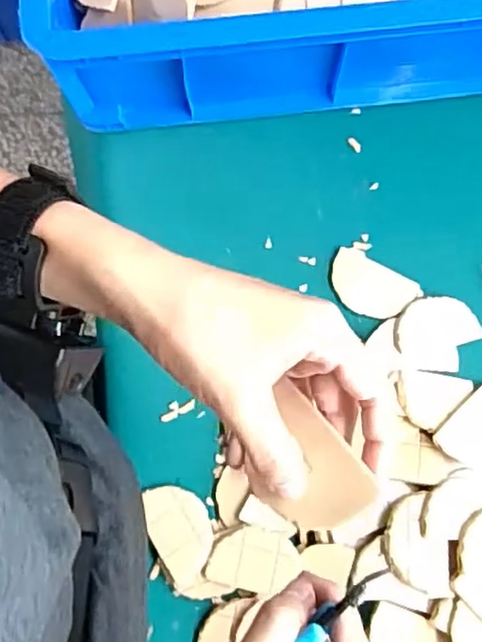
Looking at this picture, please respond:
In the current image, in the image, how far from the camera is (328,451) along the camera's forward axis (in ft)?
0.880

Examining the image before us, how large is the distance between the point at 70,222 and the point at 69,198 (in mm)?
17

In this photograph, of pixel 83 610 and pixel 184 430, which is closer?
pixel 83 610

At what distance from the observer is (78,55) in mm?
429

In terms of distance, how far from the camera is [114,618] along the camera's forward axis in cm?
34.9

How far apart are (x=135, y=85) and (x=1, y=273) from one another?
0.927ft

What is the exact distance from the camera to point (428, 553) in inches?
17.13

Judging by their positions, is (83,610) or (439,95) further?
(439,95)

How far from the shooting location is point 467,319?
49.8 centimetres

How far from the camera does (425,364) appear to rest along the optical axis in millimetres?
484

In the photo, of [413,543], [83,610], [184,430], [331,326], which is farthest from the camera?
[184,430]

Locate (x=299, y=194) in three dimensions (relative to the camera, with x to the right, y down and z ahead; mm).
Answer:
(50, -109, 543)

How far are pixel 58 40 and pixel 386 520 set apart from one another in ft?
1.310

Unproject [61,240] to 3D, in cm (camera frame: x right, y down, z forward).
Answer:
(-7.1, -3.2, 25.8)

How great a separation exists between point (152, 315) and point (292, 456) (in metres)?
0.078

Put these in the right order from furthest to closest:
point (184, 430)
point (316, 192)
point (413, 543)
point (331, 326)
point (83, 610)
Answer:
point (316, 192) → point (184, 430) → point (413, 543) → point (83, 610) → point (331, 326)

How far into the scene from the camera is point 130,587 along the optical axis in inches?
14.47

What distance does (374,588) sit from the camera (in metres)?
0.437

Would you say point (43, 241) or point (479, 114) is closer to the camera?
point (43, 241)

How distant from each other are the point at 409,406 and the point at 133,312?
11.09 inches

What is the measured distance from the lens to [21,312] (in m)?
0.298

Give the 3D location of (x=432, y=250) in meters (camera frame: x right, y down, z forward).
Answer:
(0.156, -0.058, 0.513)

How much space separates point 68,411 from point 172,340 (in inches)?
7.25
